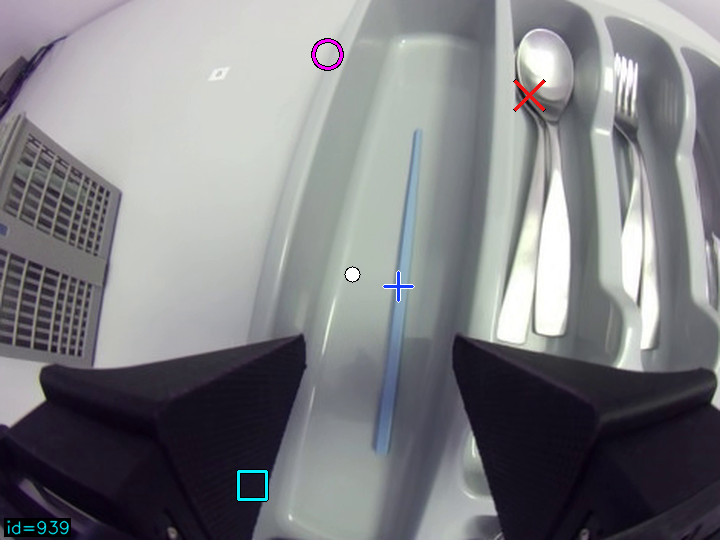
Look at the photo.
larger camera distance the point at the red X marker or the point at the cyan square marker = point at the red X marker
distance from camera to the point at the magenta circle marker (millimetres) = 229
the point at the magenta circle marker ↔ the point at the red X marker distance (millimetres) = 152
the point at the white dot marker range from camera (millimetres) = 178
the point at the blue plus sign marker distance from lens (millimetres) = 172
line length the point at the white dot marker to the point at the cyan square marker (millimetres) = 121
